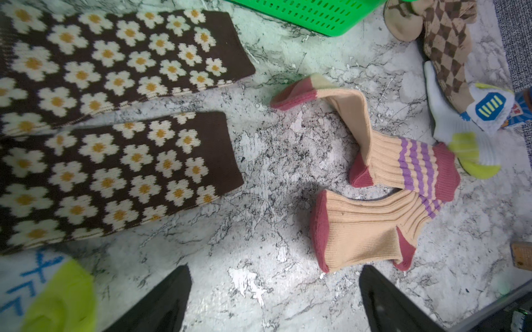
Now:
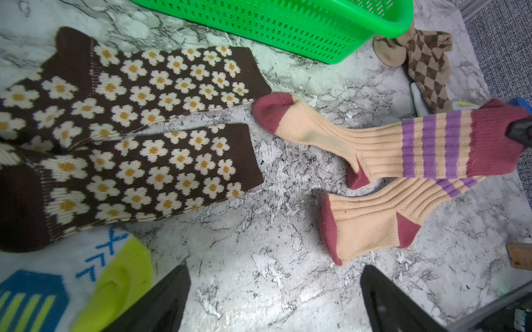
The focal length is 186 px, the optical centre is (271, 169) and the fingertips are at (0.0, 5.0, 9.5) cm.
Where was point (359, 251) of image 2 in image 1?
[352, 260]
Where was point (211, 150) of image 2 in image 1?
[176, 146]
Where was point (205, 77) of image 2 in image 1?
[169, 50]
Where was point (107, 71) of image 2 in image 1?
[25, 40]
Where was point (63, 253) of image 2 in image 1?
out of view
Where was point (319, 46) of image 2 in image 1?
[317, 11]
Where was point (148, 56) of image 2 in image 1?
[88, 20]
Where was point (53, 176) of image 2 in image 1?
out of view
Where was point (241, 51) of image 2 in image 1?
[218, 17]
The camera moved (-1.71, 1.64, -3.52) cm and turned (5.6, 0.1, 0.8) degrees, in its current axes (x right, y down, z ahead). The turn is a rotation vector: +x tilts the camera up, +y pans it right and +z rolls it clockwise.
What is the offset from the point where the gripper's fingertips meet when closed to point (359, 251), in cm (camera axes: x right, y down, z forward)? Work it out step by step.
Match in image 1: (352, 260)
Lens distortion: small
Corrected for the turn = (352, 260) rotated by (-5.6, -0.1, -0.8) degrees = (358, 282)
Disparity in y = 282 - 251 = 31 px
Pixels from centre = 282 - 169 = 113 px
Depth = (focal length * move down - pixels from centre * move ahead) / disparity = (186 * 1.64 - 113 * (-3.52)) / 31 = (305.04 - (-397.76)) / 31 = 702.8 / 31 = 22.7 cm
Right of the camera ~ 10.7 cm
Down from the camera ~ 9.4 cm
Offset = (right, down, depth) - fingertips = (10.7, 9.4, 22.7) - (0.0, 5.0, 9.5) = (10.7, 4.4, 13.2) cm
Between the fingers? no
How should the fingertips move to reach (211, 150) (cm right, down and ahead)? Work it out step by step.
Match in image 1: (176, 146)
Lens distortion: small
Corrected for the turn = (176, 146) rotated by (-5.6, -0.1, -0.8) degrees = (176, 166)
Disparity in x = 176 - 211 = -35 px
Pixels from centre = 176 - 271 = -95 px
Depth = (focal length * move right - pixels from centre * move ahead) / disparity = (186 * (-1.71) - (-95) * (-3.52)) / (-35) = (-318.06 - 334.4) / (-35) = -652.46 / (-35) = 18.6 cm
Right of the camera = (x - centre x) * depth / focal length = (211 - 271) * 18.6 / 186 = -6.0 cm
Down from the camera = (y - centre y) * depth / focal length = (150 - 169) * 18.6 / 186 = -1.9 cm
Offset = (right, down, depth) - fingertips = (-6.0, -1.9, 18.6) - (0.0, 5.0, 9.5) = (-6.0, -6.9, 9.1) cm
Between the fingers? no
